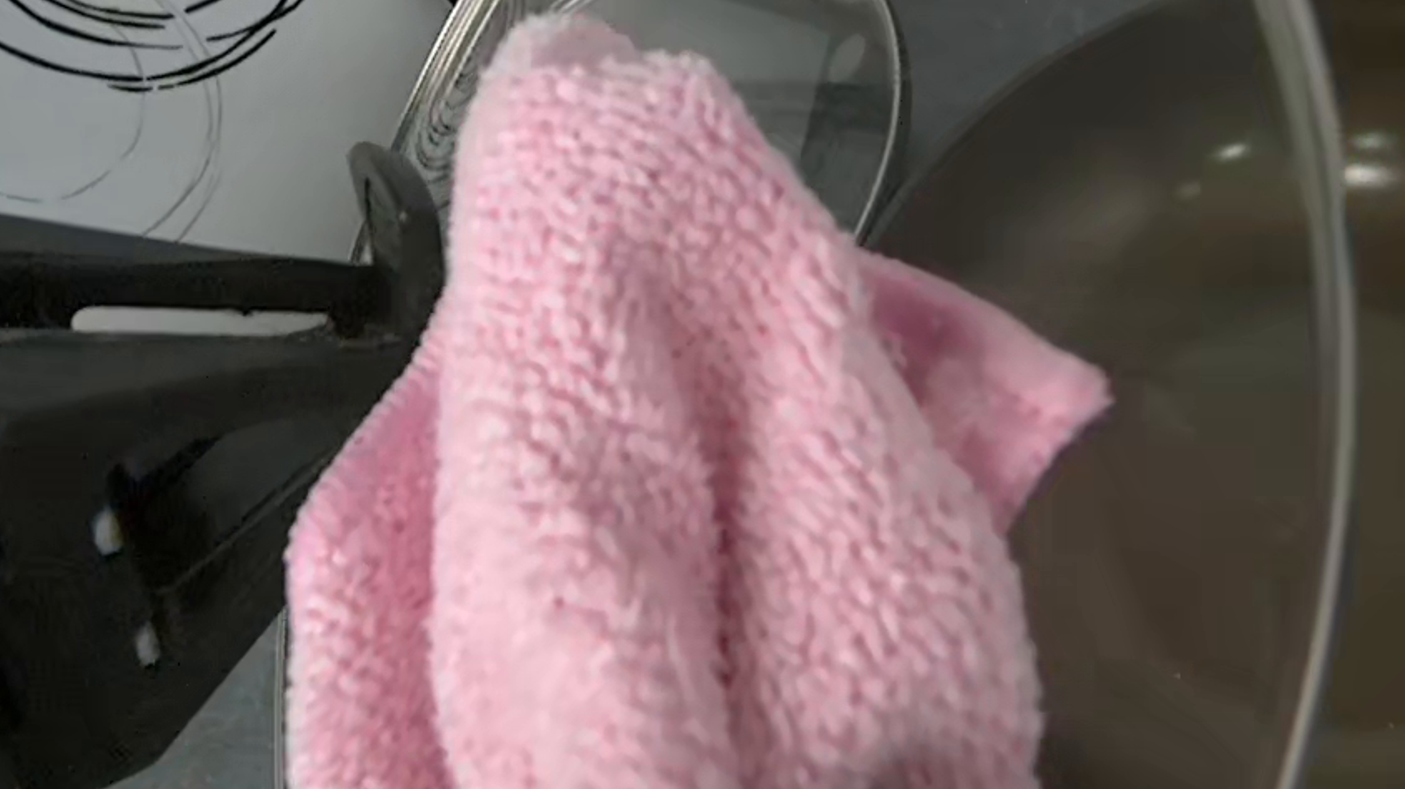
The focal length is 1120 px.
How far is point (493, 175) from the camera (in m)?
0.093
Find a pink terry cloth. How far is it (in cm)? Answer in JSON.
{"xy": [660, 643], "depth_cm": 8.0}
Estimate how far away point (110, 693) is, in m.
0.169
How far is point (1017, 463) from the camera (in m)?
0.116
